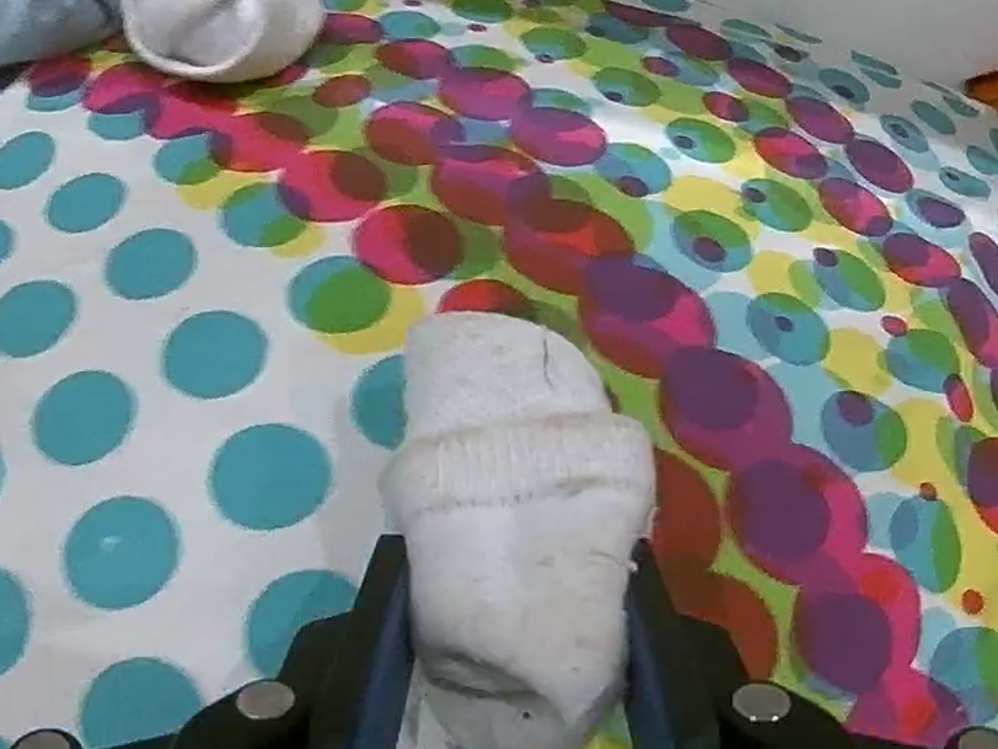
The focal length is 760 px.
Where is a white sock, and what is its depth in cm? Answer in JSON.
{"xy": [520, 491], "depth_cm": 10.7}
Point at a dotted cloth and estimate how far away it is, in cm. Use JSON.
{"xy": [35, 413], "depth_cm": 14.3}
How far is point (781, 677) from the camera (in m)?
0.133
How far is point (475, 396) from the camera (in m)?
0.118
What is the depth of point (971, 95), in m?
0.315
